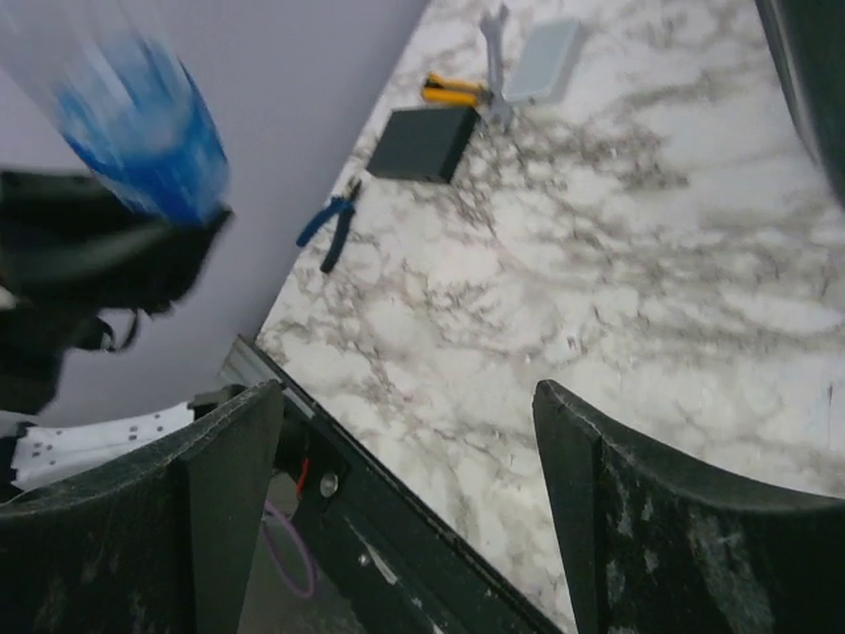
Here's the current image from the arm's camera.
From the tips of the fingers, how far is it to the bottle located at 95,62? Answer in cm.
Approx. 18.7 centimeters.
